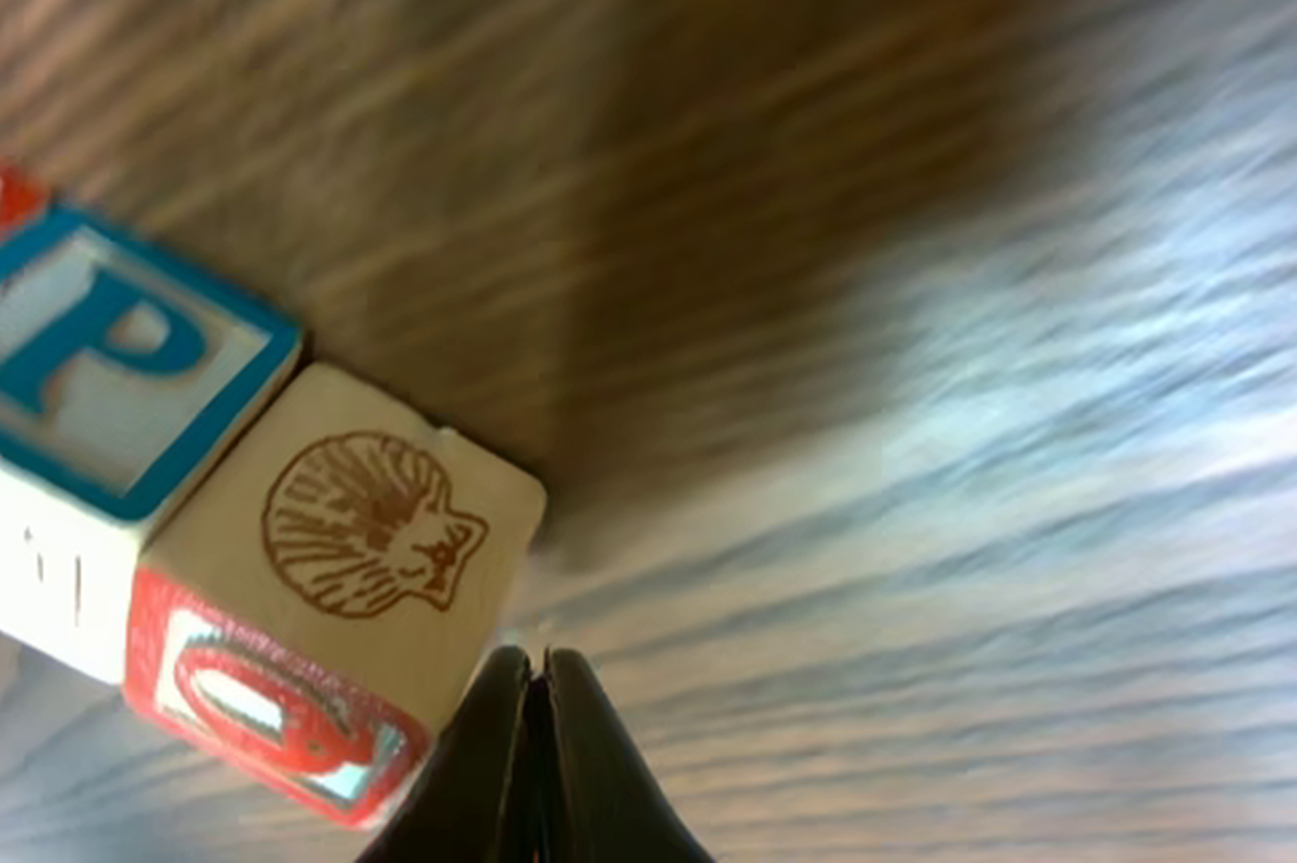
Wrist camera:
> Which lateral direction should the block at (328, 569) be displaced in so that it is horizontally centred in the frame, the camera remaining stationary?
Right.
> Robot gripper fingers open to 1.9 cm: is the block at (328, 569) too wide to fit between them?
Yes.
